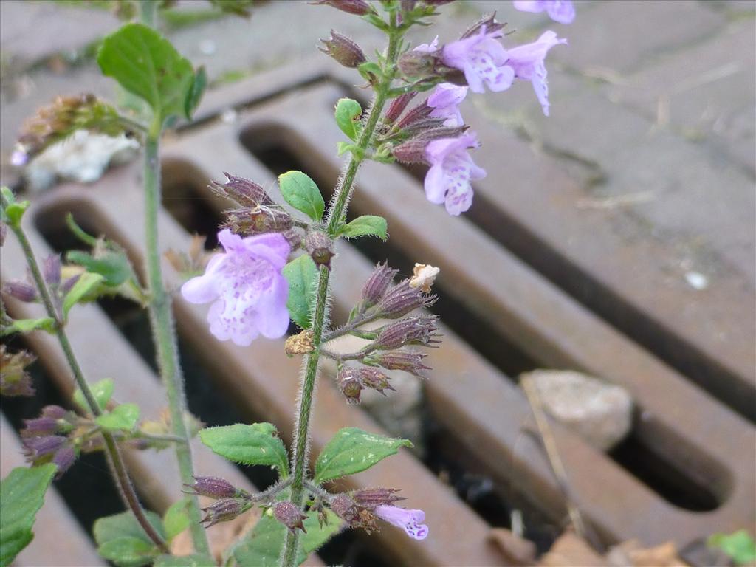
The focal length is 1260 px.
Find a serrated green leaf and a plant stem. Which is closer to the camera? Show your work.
Serrated green leaf: at (354, 452), depth ≈ 21.3 cm
Plant stem: at (167, 336), depth ≈ 27.1 cm
Compare the depths: 21.3 < 27.1
Answer: serrated green leaf
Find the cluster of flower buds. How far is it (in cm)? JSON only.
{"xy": [390, 332], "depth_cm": 21.2}
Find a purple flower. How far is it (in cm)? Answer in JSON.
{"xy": [245, 288], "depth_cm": 19.9}
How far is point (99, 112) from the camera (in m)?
0.27
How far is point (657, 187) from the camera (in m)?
0.36
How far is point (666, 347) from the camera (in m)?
0.31
